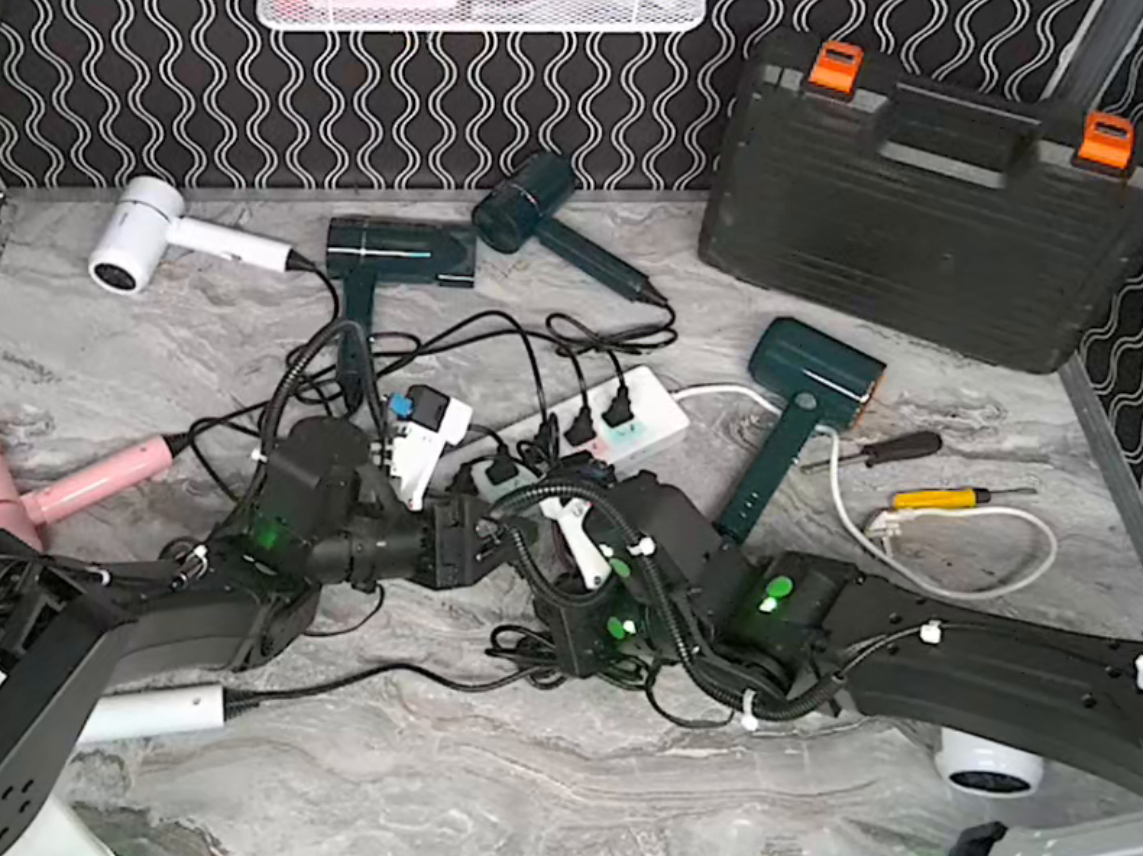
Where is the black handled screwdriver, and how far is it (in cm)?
(922, 441), 102.1 cm
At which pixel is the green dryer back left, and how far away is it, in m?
(363, 250), 1.103 m
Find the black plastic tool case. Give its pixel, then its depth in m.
(1006, 232), 0.947 m
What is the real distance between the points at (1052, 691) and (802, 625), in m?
0.129
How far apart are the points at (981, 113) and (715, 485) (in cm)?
39.7
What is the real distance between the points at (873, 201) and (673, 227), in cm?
25.9
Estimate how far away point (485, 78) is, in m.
1.164
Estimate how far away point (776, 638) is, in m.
0.599
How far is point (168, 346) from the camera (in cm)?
110.6
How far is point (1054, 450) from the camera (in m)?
1.028
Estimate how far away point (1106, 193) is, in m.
0.887
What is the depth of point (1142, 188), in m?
0.867
